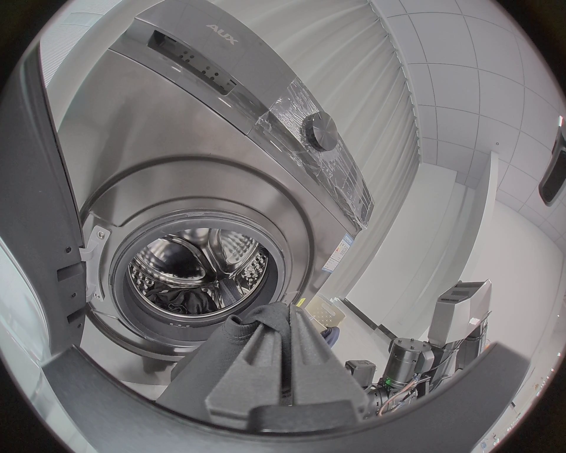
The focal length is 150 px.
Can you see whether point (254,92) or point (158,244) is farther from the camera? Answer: point (158,244)
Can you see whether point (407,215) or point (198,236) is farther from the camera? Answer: point (407,215)
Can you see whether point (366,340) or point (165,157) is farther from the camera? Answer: point (366,340)
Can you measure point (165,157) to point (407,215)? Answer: 286.2cm
